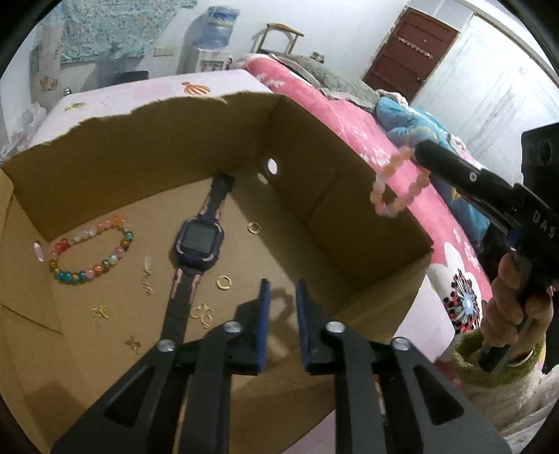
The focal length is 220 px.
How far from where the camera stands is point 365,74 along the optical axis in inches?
79.32

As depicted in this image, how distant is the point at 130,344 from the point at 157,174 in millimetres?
158

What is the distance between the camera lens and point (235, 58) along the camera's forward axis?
1.333 metres

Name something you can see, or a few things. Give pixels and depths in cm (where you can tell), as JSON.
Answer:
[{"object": "ring", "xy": [223, 282]}, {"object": "green cuff", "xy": [486, 377]}, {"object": "open cardboard box", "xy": [349, 223], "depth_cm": 20.4}, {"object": "multicolour bead bracelet", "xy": [91, 251]}, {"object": "dark smartwatch", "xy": [198, 240], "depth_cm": 17.8}, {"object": "pink bracelet", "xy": [398, 184]}]

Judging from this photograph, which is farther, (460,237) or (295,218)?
(460,237)

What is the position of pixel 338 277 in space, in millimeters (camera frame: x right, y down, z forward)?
(64, 46, 232)

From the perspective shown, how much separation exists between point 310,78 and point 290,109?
1.654 feet

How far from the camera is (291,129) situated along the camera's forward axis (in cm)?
21.1

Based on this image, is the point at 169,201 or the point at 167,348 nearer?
the point at 167,348

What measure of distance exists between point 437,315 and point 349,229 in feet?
0.734

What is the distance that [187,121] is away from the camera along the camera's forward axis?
0.518 ft

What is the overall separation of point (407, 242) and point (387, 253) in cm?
2.4

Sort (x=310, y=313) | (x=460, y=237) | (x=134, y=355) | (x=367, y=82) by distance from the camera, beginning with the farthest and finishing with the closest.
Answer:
1. (x=367, y=82)
2. (x=460, y=237)
3. (x=134, y=355)
4. (x=310, y=313)

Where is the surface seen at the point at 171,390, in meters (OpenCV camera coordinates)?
(-0.036, 0.050, 0.050)

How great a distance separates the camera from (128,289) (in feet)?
0.477

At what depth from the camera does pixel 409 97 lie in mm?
1712

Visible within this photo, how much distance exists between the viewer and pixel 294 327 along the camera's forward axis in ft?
0.605

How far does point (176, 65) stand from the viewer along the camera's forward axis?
116.8cm
